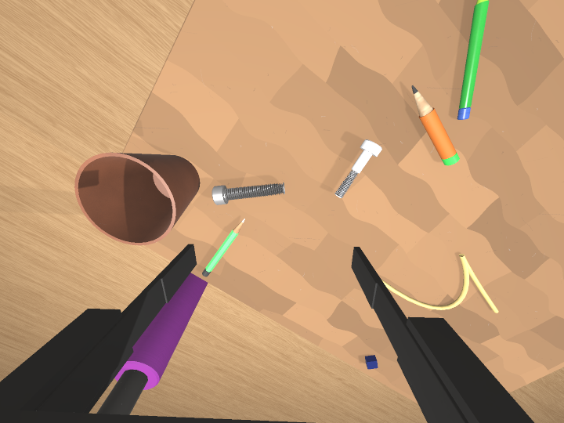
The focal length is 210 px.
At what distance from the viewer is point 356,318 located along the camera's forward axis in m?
0.365

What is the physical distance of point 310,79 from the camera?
9.03 inches

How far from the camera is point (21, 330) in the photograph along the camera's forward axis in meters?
1.558

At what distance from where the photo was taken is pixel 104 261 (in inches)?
51.36

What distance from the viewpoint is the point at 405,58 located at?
0.221 m

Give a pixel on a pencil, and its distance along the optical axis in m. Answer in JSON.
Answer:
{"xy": [222, 249], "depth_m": 0.303}

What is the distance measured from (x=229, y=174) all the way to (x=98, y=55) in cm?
114.4

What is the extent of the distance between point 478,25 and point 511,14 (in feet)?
0.129

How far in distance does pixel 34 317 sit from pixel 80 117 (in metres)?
1.567

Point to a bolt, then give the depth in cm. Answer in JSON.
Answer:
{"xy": [235, 193], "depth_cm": 26.0}

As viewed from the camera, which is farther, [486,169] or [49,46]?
[49,46]

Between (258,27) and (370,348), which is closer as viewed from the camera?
(258,27)

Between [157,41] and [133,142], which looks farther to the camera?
[157,41]

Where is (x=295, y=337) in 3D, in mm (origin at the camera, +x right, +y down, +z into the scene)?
(102, 936, 1540)

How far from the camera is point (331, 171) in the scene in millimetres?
267

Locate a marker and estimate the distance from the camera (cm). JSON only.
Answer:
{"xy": [435, 130], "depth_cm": 23.3}

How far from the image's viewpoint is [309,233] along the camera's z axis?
302mm

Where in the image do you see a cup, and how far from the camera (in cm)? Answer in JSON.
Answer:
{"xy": [135, 194], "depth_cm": 24.4}

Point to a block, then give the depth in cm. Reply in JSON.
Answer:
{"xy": [371, 362], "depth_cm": 39.2}

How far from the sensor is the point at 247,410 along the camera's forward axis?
6.285 ft

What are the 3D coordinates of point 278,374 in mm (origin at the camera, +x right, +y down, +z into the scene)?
(-29, 1342, 1708)

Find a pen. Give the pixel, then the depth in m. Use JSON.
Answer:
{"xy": [472, 58], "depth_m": 0.212}

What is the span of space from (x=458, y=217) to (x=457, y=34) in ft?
0.705
